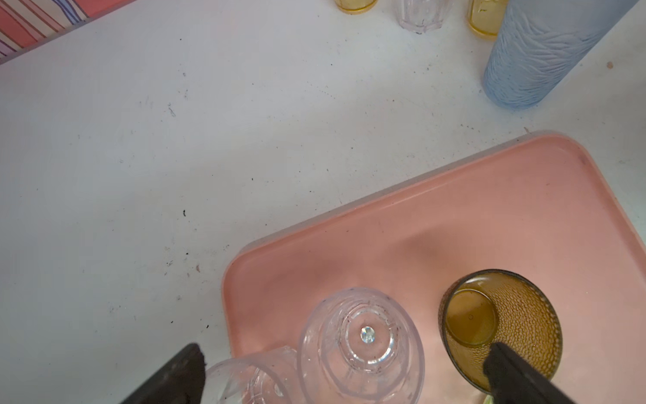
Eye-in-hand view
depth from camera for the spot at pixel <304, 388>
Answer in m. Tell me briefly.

It's about 0.196 metres away.

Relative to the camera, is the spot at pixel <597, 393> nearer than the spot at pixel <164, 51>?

yes

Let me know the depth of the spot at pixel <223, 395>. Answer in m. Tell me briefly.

Its depth is about 0.240 metres.

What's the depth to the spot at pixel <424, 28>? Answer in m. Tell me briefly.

Roughly 0.331 metres.

